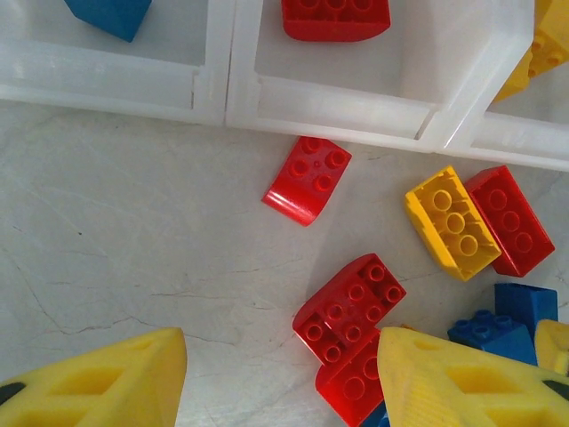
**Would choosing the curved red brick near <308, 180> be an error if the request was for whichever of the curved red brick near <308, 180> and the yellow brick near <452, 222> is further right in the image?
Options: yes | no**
yes

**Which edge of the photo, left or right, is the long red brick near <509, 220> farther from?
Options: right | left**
left

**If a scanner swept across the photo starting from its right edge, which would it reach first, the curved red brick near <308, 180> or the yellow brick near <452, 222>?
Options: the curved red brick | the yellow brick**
the yellow brick

